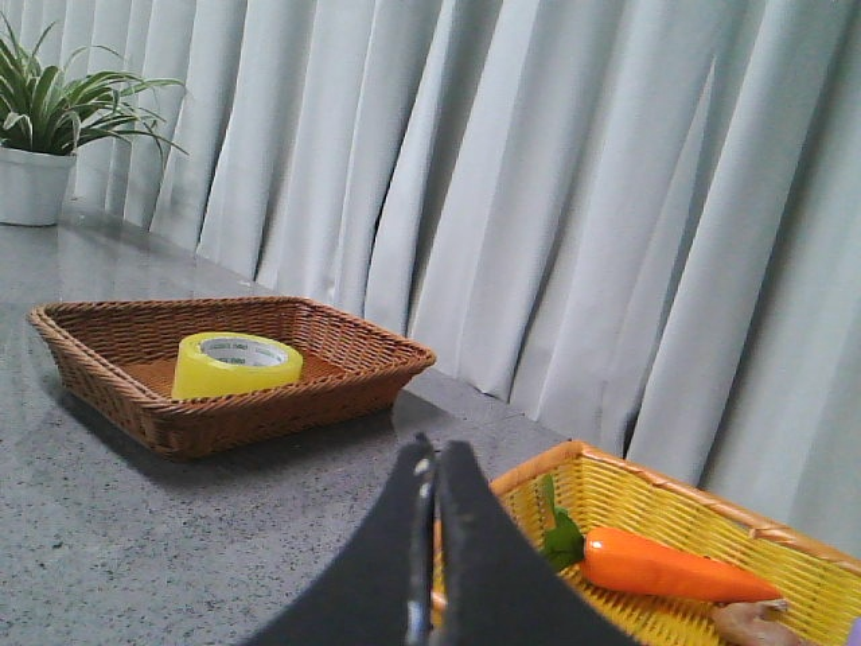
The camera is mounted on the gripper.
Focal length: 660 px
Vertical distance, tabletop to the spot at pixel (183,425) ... 4.6 centimetres
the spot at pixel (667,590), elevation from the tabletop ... 2.5 centimetres
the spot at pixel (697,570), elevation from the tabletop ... 4.1 centimetres
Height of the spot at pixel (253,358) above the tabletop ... 5.2 centimetres
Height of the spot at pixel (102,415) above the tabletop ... 0.0 centimetres
